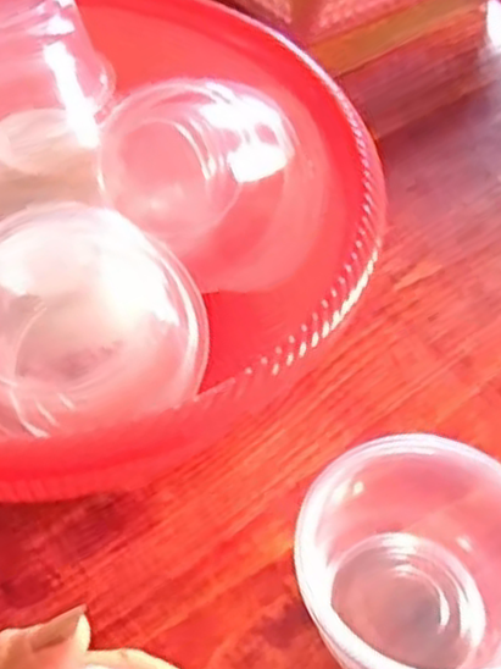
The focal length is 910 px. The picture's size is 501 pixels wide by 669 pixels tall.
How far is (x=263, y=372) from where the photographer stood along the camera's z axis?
38.1 cm

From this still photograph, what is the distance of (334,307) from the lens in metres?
0.409

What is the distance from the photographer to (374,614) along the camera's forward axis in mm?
433

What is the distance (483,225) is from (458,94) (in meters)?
0.159

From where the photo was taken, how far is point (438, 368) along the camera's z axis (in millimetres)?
545

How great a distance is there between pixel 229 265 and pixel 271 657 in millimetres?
207

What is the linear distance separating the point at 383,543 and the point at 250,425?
0.100 meters

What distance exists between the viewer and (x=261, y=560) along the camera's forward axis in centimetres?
45.2

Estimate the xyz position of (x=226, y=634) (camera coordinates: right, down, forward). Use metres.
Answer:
(-0.012, 0.143, 0.430)

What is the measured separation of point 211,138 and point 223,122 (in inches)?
0.82

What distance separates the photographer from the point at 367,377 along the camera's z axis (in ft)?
1.753

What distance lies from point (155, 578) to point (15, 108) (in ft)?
0.913

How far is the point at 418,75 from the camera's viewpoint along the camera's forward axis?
74.5 cm

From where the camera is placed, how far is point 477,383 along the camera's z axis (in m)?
0.537

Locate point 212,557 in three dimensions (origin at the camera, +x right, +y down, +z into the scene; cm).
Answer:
(-1.9, 11.1, 45.3)

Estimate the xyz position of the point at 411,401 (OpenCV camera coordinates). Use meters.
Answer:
(0.093, 0.039, 0.527)

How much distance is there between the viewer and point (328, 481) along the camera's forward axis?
1.348 ft

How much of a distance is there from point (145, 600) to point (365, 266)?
0.192m
